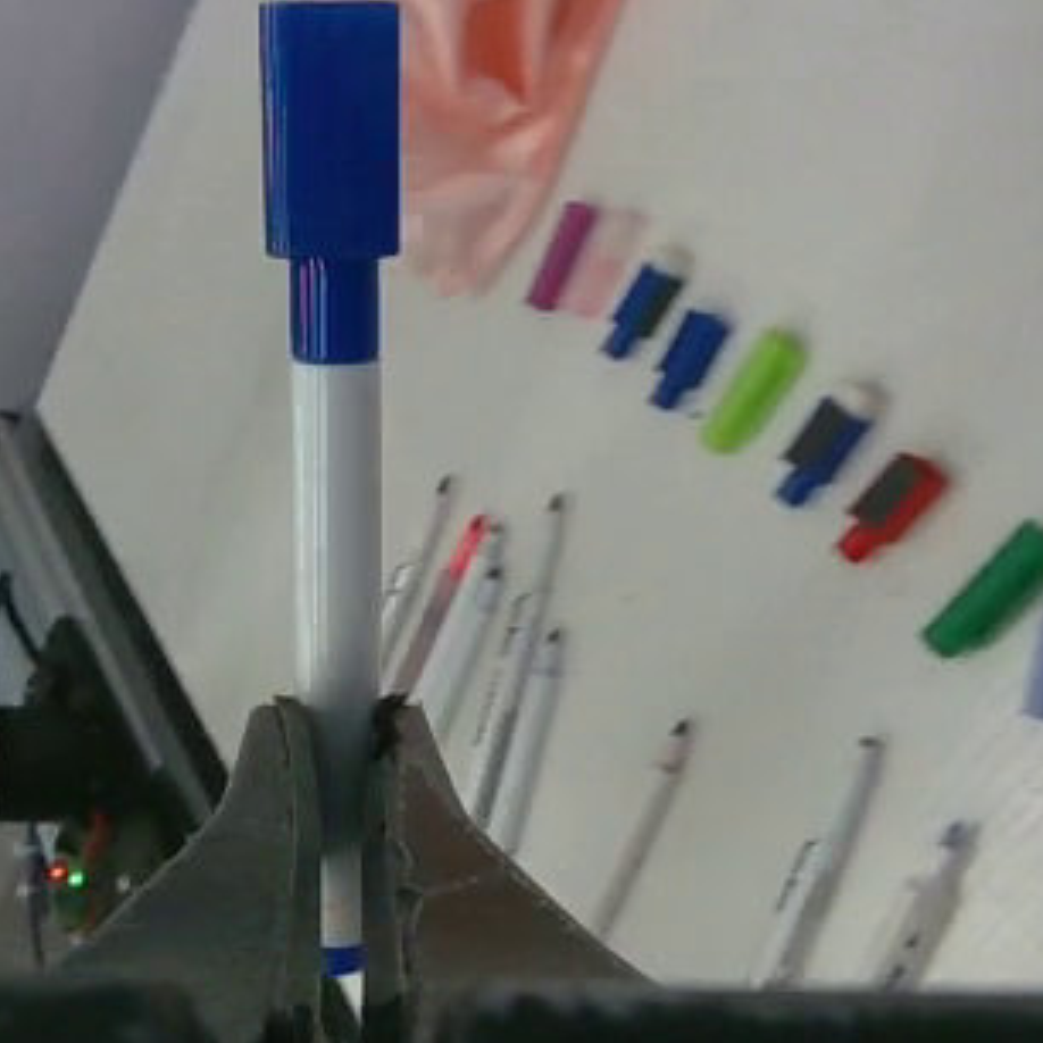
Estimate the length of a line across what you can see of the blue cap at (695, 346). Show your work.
True size ≈ 3.5 cm
Edges: (662, 406), (715, 311)
Apparent size = √((715 − 662)² + (406 − 311)²) = 109 px
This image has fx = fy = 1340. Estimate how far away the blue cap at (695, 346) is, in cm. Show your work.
Depth = focal length × true size / apparent size = 1340 × 3.5 / 109 = 43.0 cm
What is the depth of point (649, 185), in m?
0.470
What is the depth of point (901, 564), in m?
0.374
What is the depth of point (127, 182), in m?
0.813
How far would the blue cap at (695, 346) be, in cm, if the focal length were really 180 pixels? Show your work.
Depth = focal length × true size / apparent size = 180 × 3.5 / 109 = 5.8 cm
